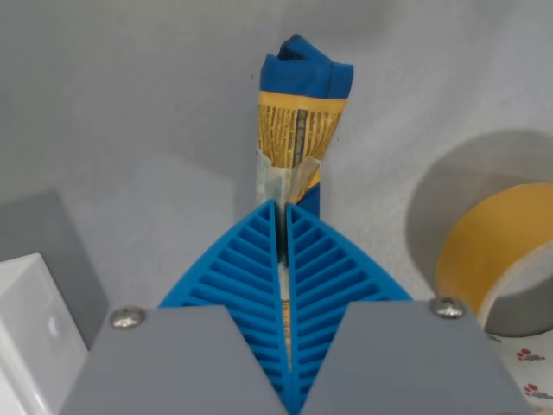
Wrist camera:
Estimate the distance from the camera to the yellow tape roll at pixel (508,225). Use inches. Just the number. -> 8.3
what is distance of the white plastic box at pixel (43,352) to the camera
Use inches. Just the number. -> 9.1
